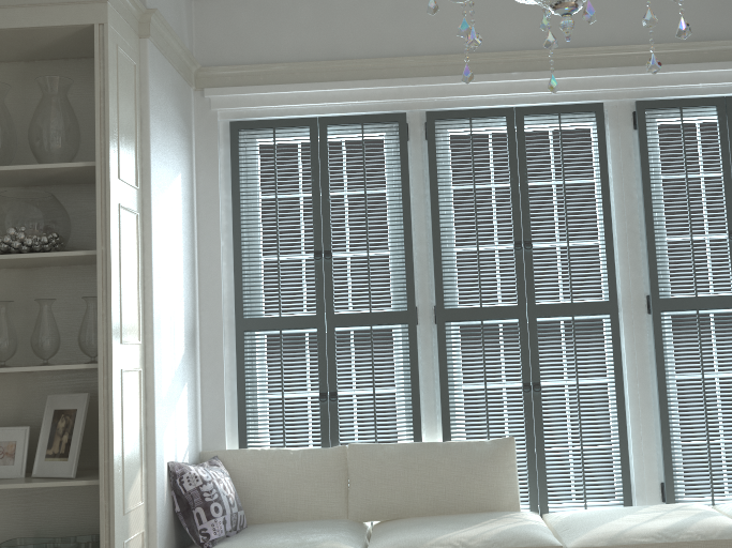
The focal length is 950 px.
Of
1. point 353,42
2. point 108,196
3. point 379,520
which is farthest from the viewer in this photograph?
point 353,42

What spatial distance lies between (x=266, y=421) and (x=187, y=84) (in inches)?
64.7

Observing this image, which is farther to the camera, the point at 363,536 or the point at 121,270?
the point at 363,536

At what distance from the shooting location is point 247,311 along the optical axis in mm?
4560

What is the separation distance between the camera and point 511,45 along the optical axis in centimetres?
462

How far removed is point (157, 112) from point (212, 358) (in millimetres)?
1237

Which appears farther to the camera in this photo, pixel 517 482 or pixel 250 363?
pixel 250 363

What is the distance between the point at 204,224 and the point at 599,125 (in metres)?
1.97

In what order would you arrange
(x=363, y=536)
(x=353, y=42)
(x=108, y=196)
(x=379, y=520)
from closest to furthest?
1. (x=108, y=196)
2. (x=363, y=536)
3. (x=379, y=520)
4. (x=353, y=42)

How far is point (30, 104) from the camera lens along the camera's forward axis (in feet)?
12.7

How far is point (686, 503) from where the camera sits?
167 inches

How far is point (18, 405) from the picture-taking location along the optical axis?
378 centimetres

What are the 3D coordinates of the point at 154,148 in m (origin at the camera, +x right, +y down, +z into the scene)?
(-0.86, -0.52, 3.92)

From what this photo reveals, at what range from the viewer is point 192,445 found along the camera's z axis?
4343 millimetres

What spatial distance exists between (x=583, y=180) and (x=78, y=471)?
264 centimetres

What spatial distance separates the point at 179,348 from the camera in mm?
4187

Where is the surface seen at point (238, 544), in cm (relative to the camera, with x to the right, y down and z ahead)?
(-51, 109, 389)

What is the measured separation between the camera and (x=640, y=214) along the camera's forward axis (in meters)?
4.55

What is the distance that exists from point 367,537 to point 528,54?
7.83ft

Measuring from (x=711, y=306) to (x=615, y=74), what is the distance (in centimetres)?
120

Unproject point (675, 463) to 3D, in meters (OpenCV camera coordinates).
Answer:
(1.46, 0.90, 4.46)

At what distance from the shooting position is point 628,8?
460 centimetres

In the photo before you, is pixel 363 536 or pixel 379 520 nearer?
pixel 363 536
